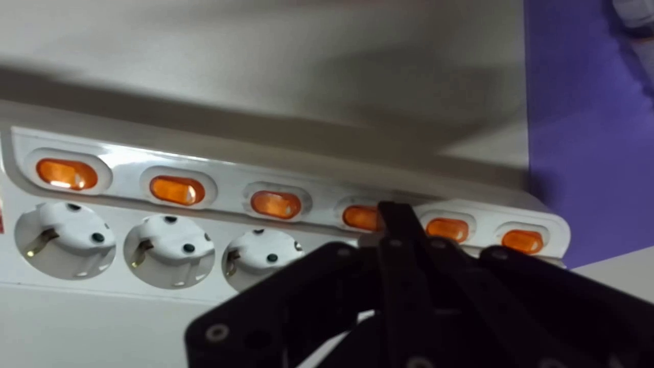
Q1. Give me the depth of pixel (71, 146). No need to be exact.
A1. 15 centimetres.

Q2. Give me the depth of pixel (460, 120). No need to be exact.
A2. 20 centimetres.

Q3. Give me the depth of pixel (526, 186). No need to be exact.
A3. 22 centimetres.

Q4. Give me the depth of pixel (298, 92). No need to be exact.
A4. 18 centimetres.

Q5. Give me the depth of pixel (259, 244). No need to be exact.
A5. 19 centimetres.

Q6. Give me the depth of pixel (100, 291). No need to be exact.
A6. 17 centimetres.

